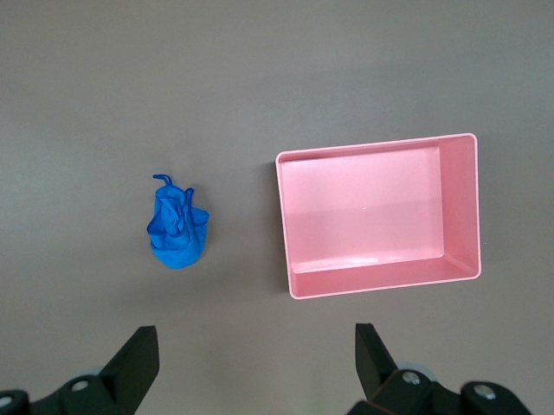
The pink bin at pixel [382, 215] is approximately 33.3 centimeters in width.
